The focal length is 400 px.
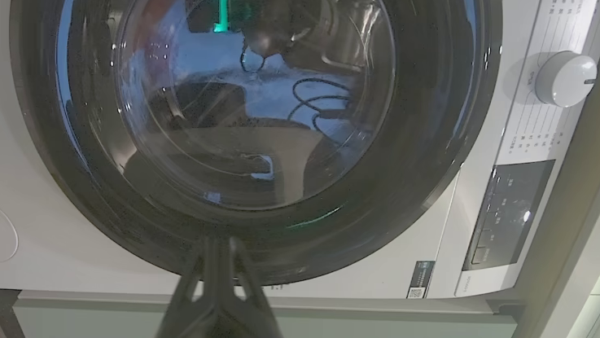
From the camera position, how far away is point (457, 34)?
415mm

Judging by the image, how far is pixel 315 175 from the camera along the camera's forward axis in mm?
489

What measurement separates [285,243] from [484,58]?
0.930 feet

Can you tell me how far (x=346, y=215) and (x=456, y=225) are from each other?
0.509ft

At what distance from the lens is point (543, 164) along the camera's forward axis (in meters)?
0.533

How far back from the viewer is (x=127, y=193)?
44.7 centimetres

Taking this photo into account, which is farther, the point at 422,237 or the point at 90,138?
the point at 422,237

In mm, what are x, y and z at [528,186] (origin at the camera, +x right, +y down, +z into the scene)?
(278, 22, 542)

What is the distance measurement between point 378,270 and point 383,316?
9.6 cm

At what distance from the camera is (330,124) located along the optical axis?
47.6 centimetres

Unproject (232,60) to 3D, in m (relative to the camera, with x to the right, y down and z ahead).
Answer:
(-0.076, -0.121, 0.453)

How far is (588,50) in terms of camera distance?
483mm

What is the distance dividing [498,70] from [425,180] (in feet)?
0.446

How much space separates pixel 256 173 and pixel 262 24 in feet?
0.557

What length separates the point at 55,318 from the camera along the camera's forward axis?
0.566 m

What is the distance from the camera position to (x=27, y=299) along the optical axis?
22.09 inches

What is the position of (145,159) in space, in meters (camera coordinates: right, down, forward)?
(-0.188, -0.013, 0.470)

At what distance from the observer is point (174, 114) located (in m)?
0.468

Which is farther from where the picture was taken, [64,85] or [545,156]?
[545,156]

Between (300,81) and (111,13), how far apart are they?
21.3cm
